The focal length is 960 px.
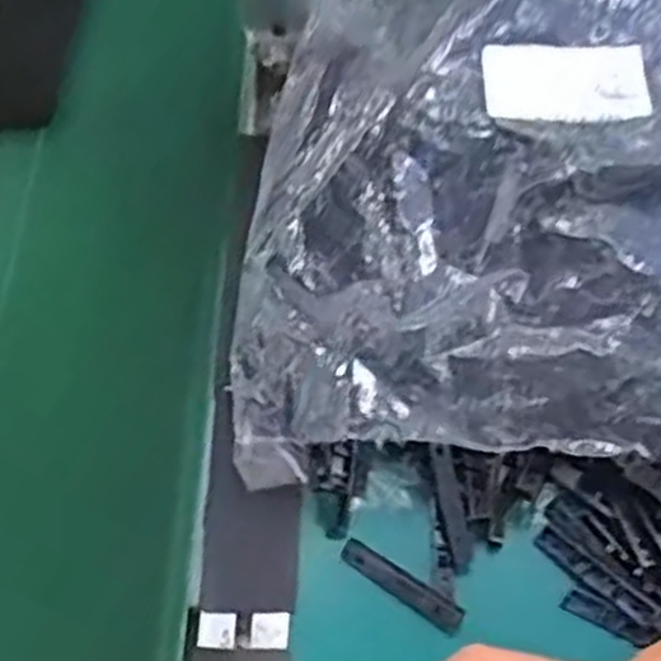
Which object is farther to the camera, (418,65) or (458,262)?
(418,65)

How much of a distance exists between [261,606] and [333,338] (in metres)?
0.13

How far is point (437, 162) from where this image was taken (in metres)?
0.49

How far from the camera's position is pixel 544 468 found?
0.46 m

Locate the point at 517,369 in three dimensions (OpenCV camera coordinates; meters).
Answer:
(0.088, 0.018, 0.450)

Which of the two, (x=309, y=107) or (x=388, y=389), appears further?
(x=309, y=107)

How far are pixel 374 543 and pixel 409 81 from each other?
23.7 cm

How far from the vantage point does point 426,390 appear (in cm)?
45.0

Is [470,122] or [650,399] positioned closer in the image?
[650,399]

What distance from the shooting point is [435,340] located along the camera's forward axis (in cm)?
45.5

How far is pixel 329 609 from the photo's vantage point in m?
0.43

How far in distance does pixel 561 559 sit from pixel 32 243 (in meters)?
0.35

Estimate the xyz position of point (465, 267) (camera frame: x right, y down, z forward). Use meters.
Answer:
(0.065, -0.030, 0.469)

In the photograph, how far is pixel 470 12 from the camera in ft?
1.72

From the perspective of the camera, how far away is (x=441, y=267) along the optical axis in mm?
470

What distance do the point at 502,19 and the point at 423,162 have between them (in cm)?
9.3

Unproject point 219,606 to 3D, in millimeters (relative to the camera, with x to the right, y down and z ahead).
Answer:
(-52, 128, 437)

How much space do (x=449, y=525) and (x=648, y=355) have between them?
0.394 ft

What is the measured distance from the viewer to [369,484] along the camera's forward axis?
1.519 feet

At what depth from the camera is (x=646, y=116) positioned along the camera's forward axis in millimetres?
485

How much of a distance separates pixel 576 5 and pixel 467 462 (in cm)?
25.1
